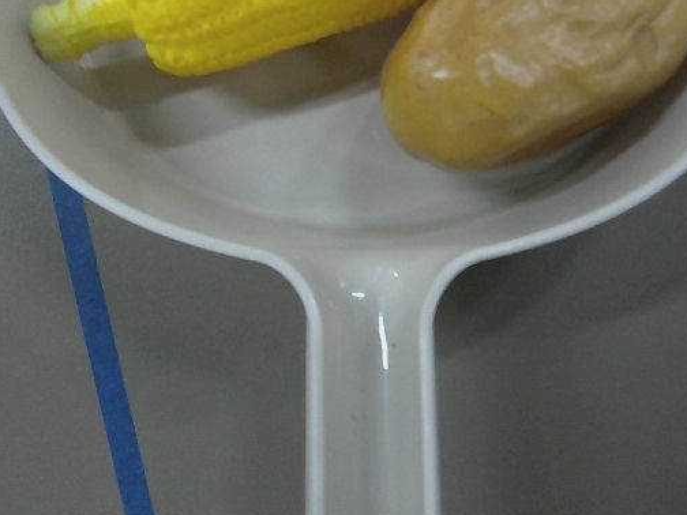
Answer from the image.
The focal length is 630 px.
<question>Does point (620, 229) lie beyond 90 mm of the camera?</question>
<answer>yes</answer>
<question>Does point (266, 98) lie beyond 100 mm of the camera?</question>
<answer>yes</answer>
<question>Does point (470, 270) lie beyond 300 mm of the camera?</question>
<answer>no</answer>
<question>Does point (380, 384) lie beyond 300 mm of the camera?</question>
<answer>no</answer>
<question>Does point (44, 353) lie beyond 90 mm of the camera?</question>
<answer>yes</answer>
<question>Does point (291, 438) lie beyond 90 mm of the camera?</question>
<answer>yes</answer>
